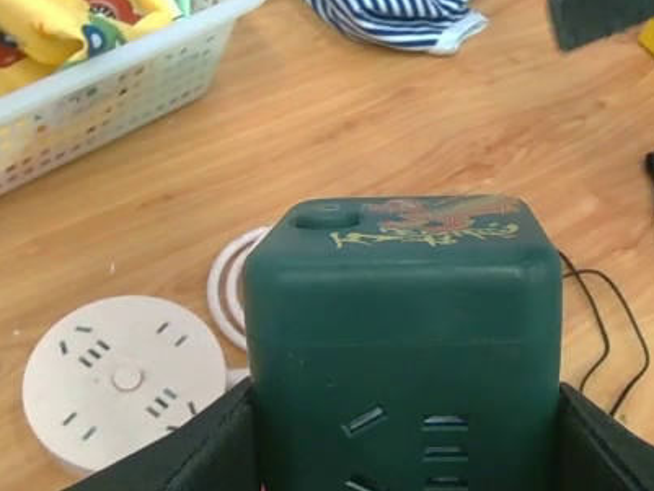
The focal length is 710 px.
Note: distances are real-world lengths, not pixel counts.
Input: Now find how far point [579, 384] is from point [333, 70].
Output: approximately 30.7 cm
Input: Depth to point [579, 384], please.
Output: approximately 43.5 cm
Input: Find the depth of point [82, 23].
Output: approximately 39.2 cm
Input: For my depth test, please say which of point [0, 118] and point [333, 70] is the farther object.
Output: point [333, 70]
Input: What depth would a depth sensor at the camera report for point [33, 115]?
Output: approximately 40.5 cm
Input: Estimate the camera's range to point [185, 364].
Output: approximately 38.5 cm
Input: is point [447, 416] closer than 30 cm to the camera
Output: yes
